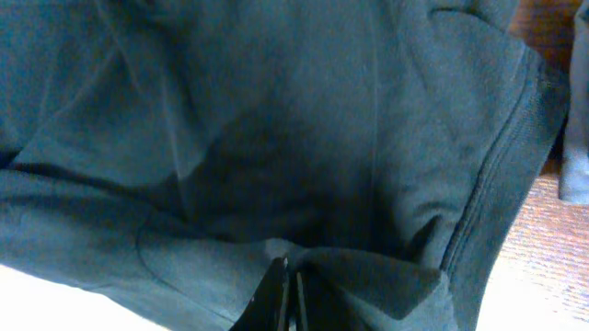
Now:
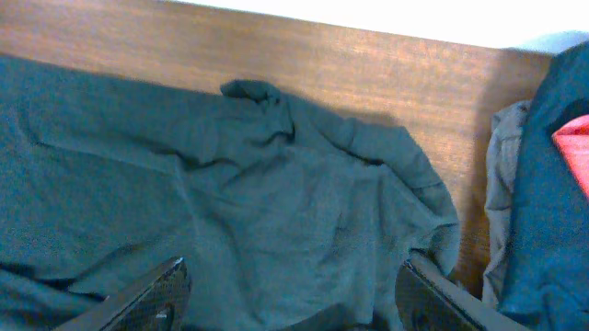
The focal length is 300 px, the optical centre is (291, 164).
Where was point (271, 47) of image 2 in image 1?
out of view
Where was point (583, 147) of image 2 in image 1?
out of view
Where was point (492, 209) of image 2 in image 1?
out of view
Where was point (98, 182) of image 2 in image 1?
[23, 38]
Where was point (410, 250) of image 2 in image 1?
[432, 15]
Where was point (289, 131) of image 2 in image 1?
out of view
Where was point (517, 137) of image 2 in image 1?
out of view
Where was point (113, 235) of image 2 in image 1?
[51, 97]
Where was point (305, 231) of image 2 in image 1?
[271, 36]
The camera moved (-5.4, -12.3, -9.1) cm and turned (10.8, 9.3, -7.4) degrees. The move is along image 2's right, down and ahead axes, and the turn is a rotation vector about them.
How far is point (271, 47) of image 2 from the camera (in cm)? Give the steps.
Same point in image 1: out of view, so can't triangulate
Depth by eye ≈ 36.3 cm
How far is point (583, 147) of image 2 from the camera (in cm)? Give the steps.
Same point in image 1: out of view, so can't triangulate
Depth by eye ≈ 23.6 cm
